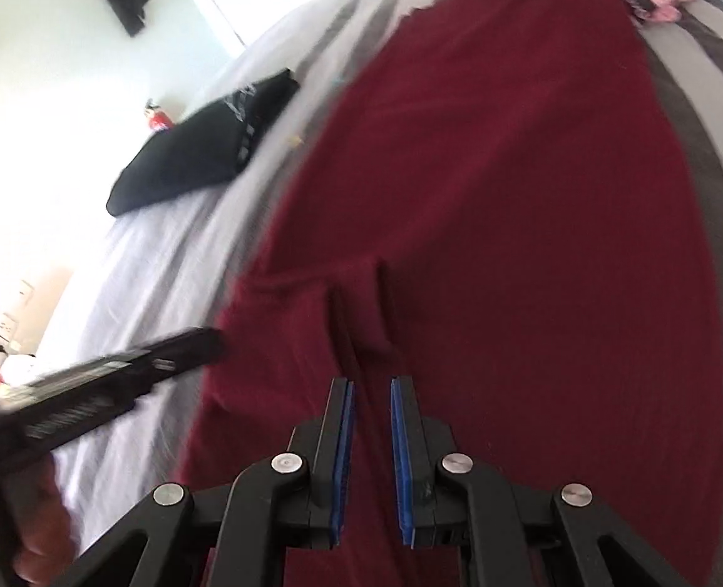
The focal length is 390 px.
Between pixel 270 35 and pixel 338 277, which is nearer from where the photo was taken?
pixel 338 277

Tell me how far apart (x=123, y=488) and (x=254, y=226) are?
8.50 inches

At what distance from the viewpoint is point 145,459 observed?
0.670 ft

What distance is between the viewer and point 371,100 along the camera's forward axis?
305 millimetres

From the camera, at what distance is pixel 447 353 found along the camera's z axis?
0.16 metres

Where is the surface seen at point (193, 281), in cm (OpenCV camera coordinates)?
(-13.2, -0.8, 28.1)

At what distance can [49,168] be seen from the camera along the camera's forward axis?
1.20m

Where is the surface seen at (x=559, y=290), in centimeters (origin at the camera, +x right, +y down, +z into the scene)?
(8.5, -0.1, 15.0)

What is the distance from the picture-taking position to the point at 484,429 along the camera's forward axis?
0.13 m

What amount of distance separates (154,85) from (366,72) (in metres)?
1.98

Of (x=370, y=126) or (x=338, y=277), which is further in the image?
(x=370, y=126)

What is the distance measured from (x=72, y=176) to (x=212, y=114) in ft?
4.83

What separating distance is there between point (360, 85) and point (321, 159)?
114 mm

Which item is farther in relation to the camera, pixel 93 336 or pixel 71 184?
pixel 71 184

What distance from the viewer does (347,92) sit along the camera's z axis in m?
0.33

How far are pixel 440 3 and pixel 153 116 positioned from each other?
1.79 metres

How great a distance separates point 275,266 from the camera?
227mm

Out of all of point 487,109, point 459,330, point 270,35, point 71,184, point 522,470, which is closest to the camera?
point 522,470

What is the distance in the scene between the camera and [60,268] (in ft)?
4.25

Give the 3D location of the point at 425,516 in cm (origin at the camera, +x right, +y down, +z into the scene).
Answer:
(1.2, 4.4, 6.7)

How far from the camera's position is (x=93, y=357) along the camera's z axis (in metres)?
0.30

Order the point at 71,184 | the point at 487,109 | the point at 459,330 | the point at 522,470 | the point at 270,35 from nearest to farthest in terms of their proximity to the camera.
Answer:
the point at 522,470 → the point at 459,330 → the point at 487,109 → the point at 270,35 → the point at 71,184

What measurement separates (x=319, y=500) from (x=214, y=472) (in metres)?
0.12
